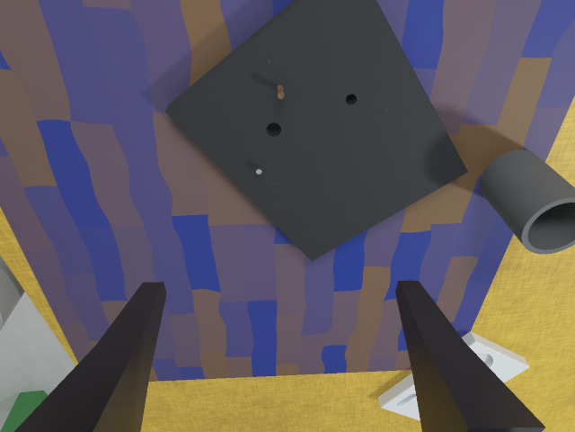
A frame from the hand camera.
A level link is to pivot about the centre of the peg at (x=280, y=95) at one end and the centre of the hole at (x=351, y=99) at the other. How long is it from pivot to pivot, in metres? 0.05
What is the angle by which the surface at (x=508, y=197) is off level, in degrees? 90
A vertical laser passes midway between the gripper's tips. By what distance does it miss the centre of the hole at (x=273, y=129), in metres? 0.02
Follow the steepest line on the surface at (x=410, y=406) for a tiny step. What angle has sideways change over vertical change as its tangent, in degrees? 89
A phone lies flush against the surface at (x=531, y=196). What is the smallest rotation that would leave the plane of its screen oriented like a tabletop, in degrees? 90
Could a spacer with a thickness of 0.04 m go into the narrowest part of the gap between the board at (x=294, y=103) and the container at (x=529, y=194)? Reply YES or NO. NO
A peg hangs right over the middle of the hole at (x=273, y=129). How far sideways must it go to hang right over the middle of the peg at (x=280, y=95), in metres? 0.03
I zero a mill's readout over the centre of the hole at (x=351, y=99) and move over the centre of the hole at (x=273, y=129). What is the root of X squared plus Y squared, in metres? 0.05
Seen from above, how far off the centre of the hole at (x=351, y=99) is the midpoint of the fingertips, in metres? 0.05
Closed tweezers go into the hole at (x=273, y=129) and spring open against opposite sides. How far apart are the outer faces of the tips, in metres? 0.01
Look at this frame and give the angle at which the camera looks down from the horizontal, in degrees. 53
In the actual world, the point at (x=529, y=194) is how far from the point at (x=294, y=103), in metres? 0.17
